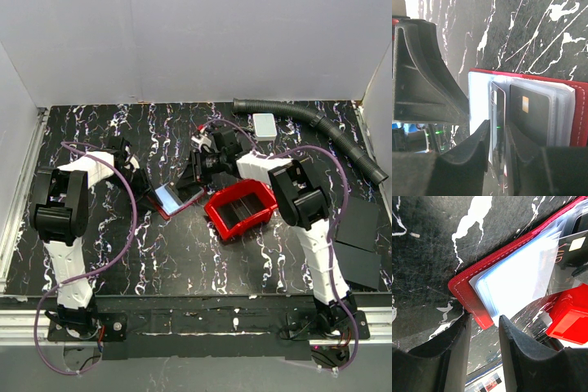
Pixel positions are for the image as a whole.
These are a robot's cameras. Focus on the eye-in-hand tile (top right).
Which is closer, the open card holder seen at (x=584, y=116) or the dark chip-bearing credit card seen at (x=499, y=104), to the gripper fingertips?
A: the dark chip-bearing credit card
B: the open card holder
A
